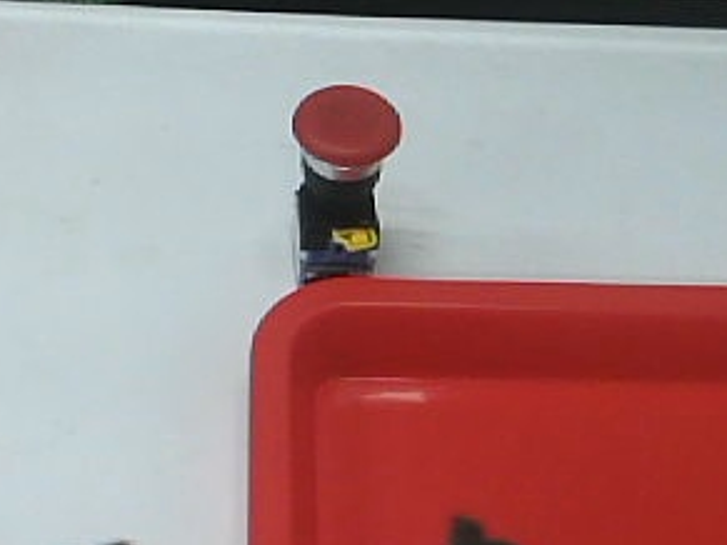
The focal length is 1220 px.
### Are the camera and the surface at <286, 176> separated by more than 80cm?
Nope.

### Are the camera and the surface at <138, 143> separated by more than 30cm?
Yep.

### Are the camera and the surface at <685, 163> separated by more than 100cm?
Nope.

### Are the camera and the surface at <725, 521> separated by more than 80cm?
Nope.

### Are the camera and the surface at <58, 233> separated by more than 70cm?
Nope.

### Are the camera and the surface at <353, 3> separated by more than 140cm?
Nope.

